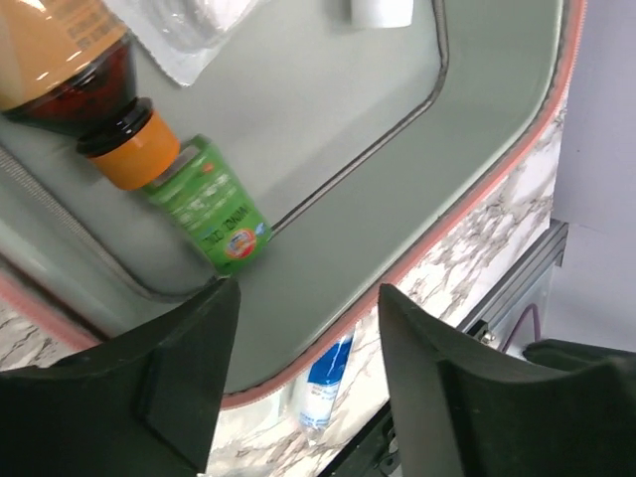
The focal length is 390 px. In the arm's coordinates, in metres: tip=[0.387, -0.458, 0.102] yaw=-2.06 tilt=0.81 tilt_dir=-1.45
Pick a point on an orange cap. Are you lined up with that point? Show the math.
Orange cap: at (133, 164)
Spot straight below the gripper: (238, 248)
Gap right in the image ≈ -0.041 m
Gap up in the image ≈ 0.050 m
Image right, in the arm's axes = (cos(yaw), sin(yaw)) = (cos(-2.06), sin(-2.06)) = (-0.470, -0.883)
Image up, in the arm's axes = (-sin(yaw), cos(yaw)) = (0.883, -0.470)
Move = gap right × image right + gap up × image up = -0.041 × (-0.470, -0.883) + 0.050 × (0.883, -0.470) = (0.063, 0.013) m
Target = tip + move = (0.387, -0.458) + (0.063, 0.013) = (0.450, -0.445) m
Distance to move = √(0.063² + 0.013²) = 0.064 m
Lined up (within 0.02 m)? 0.064 ≥ 0.02, so no
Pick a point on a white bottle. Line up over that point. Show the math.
White bottle: at (372, 19)
Spot straight below the gripper: (238, 248)
Gap right in the image ≈ 0.075 m
Gap up in the image ≈ 0.097 m
Image right, in the arm's axes = (cos(yaw), sin(yaw)) = (cos(-2.06), sin(-2.06)) = (-0.470, -0.883)
Image up, in the arm's axes = (-sin(yaw), cos(yaw)) = (0.883, -0.470)
Move = gap right × image right + gap up × image up = 0.075 × (-0.470, -0.883) + 0.097 × (0.883, -0.470) = (0.050, -0.112) m
Target = tip + move = (0.387, -0.458) + (0.050, -0.112) = (0.437, -0.570) m
Distance to move = √(0.050² + (-0.112)²) = 0.123 m
Lined up before the move (within 0.02 m)? 0.123 ≥ 0.02, so no
